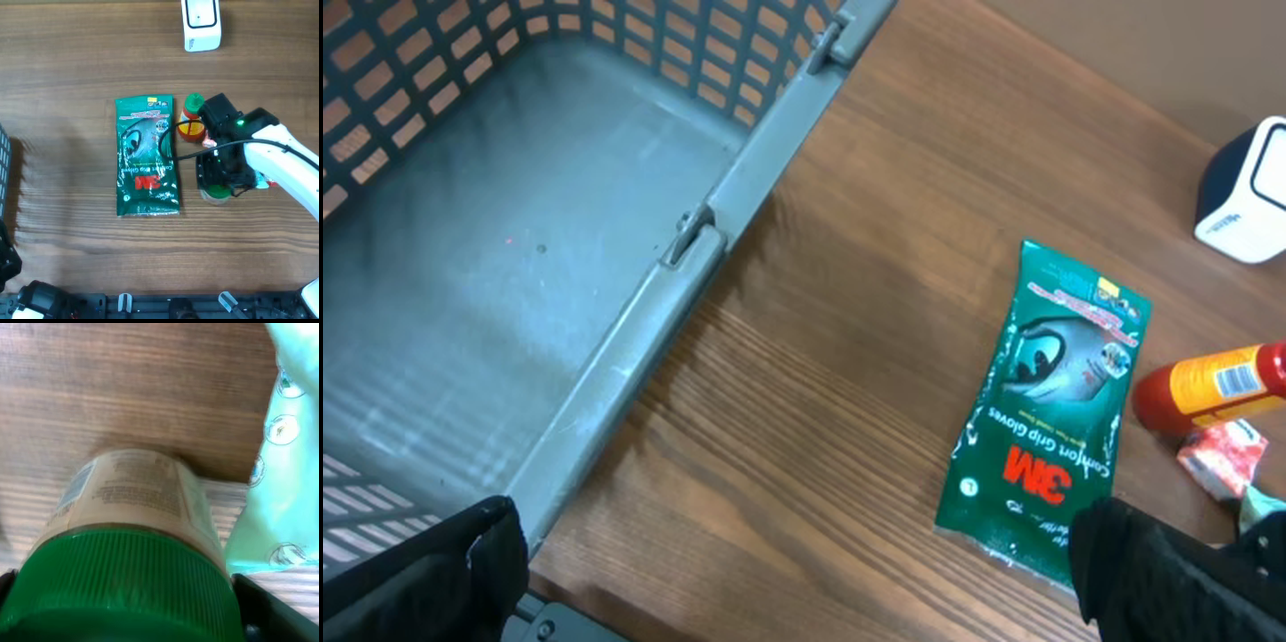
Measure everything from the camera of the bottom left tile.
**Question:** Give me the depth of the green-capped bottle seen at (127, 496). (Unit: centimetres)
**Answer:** roughly 9 cm

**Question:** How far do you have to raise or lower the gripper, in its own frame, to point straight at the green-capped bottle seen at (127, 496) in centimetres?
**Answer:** up: 3 cm

